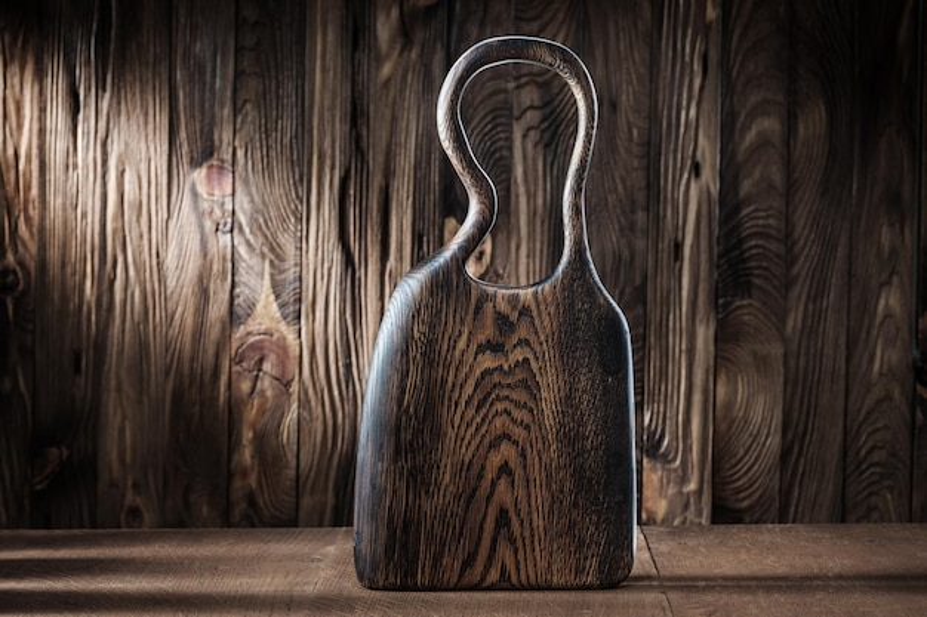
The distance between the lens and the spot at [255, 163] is 1.29 m.
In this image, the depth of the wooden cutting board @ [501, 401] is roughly 1.11 m.
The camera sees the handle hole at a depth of 1.30 m.
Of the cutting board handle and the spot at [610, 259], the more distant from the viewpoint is the spot at [610, 259].
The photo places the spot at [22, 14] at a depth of 1.28 m.
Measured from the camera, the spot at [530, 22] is 1.29 m away.
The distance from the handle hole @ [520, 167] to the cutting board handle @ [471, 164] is 0.18 m.
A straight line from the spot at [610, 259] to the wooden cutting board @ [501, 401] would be 0.24 m long.
